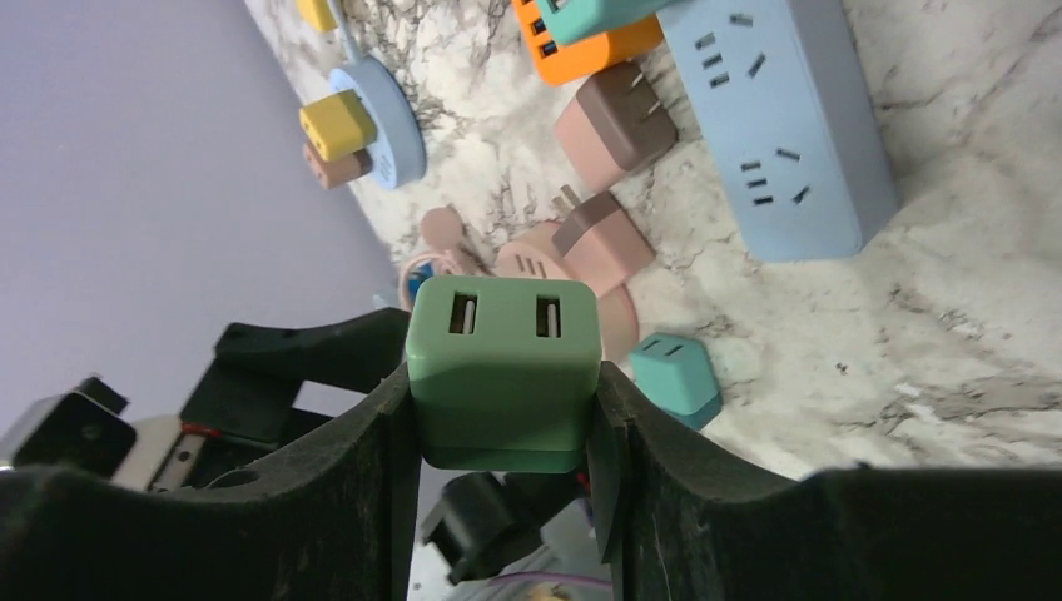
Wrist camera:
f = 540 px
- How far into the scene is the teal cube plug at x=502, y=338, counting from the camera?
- The z-distance from the camera to the teal cube plug at x=502, y=338 is 0.110 m.
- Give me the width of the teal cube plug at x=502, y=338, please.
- The true width of the teal cube plug at x=502, y=338 is 0.038 m.
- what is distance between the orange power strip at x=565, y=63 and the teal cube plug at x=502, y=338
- The orange power strip at x=565, y=63 and the teal cube plug at x=502, y=338 are 0.153 m apart.
